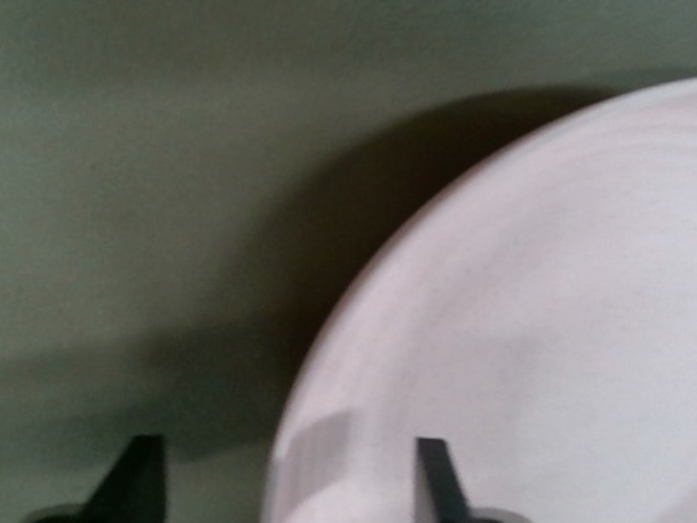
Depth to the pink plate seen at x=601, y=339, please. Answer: approx. 7.3in
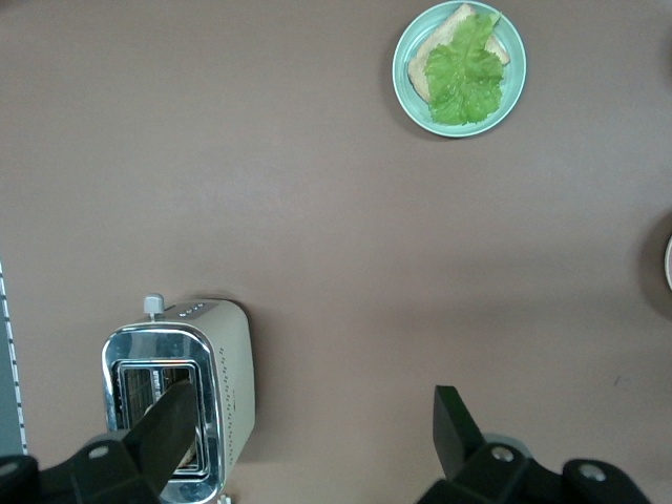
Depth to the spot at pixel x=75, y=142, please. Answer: approx. 26.5in
